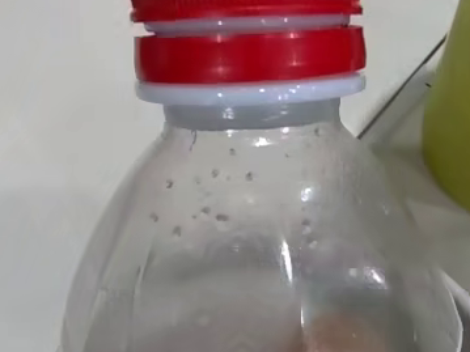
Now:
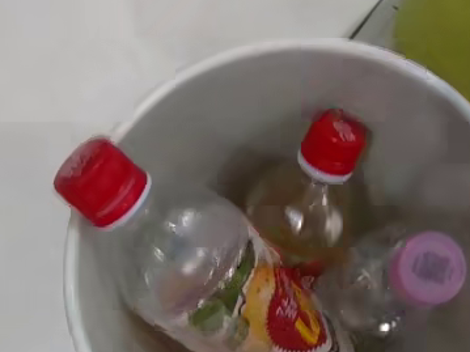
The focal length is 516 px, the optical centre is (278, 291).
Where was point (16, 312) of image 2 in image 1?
out of view
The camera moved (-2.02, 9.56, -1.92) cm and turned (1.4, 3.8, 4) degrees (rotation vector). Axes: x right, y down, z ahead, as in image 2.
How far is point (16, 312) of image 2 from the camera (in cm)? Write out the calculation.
In image 1: out of view, so can't triangulate
Estimated depth ≈ 43.4 cm
